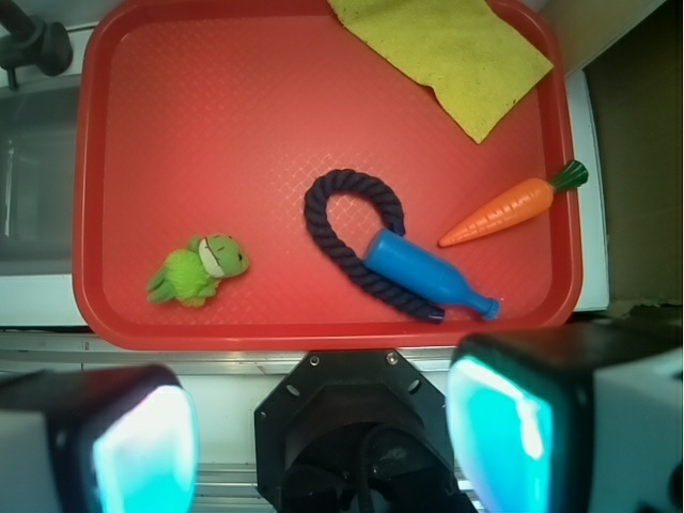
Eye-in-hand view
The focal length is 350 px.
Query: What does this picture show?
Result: A tray seen from above holds a small green toy animal, a dark rope, a blue bottle, a toy carrot and a yellow cloth, with gripper fingers at the bottom edge.
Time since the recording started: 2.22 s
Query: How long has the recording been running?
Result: 2.22 seconds
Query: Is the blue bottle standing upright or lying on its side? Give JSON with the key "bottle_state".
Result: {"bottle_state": "lying on its side"}
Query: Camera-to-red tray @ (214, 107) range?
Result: about 301mm
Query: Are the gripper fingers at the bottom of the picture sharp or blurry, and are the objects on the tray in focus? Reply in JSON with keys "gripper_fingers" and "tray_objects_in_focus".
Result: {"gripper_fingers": "blurry", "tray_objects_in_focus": true}
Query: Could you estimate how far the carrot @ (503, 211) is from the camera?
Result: about 285mm
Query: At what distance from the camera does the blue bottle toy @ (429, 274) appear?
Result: about 269mm
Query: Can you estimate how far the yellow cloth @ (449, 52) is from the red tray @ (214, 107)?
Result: about 213mm
